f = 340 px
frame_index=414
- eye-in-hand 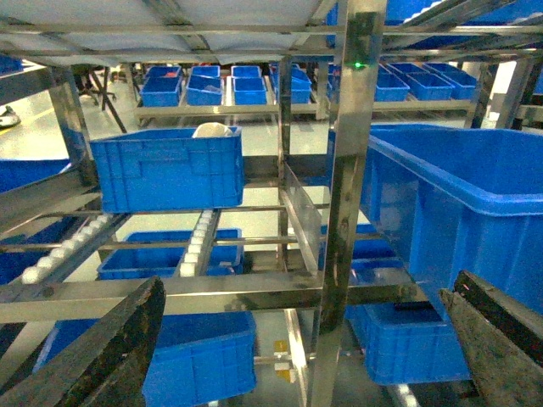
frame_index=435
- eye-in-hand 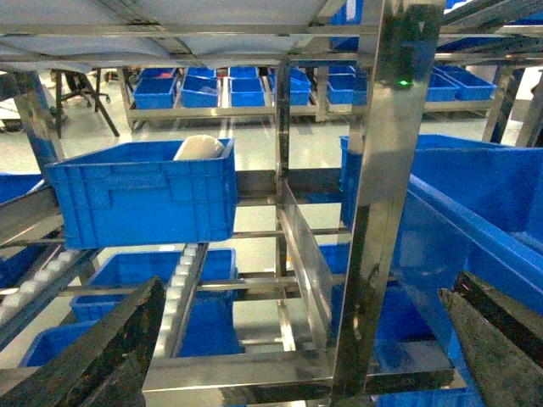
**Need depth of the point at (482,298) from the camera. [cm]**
About 8.8 cm

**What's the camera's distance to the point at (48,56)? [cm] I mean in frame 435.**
About 58.8 cm

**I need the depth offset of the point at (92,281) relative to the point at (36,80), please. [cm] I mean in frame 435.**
About 13.9 cm

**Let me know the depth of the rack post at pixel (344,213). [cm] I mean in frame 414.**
About 42.8 cm

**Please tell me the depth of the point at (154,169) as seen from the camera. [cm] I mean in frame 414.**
About 73.6 cm

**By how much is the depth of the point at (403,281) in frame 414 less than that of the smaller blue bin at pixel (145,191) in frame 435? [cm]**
11.5 cm

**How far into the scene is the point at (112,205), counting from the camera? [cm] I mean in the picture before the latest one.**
About 74.9 cm

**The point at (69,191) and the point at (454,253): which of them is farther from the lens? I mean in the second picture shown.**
The point at (69,191)

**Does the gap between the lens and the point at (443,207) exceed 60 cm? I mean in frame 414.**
No

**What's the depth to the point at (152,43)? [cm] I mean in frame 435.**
About 50.5 cm

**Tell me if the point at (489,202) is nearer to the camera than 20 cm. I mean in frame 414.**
No

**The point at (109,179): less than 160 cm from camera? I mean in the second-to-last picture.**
Yes

